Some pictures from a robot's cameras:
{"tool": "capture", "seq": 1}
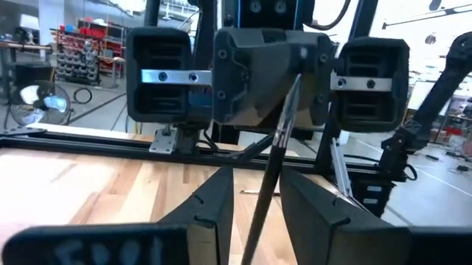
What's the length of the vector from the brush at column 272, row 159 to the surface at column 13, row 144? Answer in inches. Around 23.5 in
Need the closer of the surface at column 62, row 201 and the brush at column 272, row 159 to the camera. The brush at column 272, row 159
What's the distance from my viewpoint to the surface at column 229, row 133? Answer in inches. Around 35.5 in
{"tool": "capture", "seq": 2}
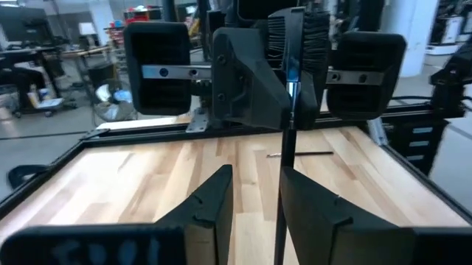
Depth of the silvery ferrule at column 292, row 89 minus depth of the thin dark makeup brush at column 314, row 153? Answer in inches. Around -15.9 in
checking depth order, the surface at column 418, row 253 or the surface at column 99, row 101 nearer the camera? The surface at column 418, row 253
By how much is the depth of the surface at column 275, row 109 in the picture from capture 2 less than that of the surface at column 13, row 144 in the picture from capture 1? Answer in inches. 14.7 in
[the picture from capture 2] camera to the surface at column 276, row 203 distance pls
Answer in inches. Around 15.4 in
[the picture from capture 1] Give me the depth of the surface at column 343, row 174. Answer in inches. Around 22.5 in
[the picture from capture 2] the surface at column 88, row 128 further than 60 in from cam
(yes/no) Yes
